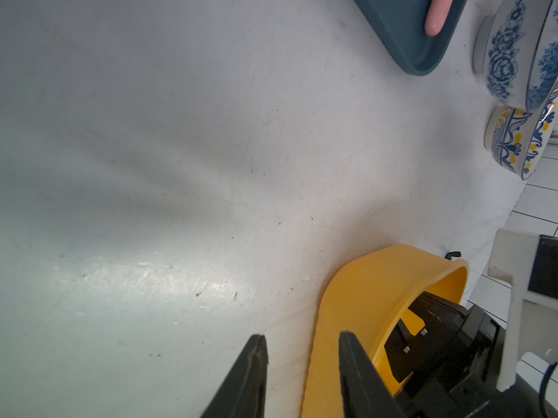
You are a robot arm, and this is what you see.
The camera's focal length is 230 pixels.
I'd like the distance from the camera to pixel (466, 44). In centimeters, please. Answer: 21.3 cm
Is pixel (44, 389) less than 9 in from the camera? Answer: yep
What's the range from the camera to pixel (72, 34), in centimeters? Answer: 7.9 cm
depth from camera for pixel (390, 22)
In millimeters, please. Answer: 142 mm
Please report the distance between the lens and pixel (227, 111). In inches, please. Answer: 4.4 in
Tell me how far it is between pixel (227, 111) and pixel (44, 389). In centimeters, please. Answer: 14.0 cm
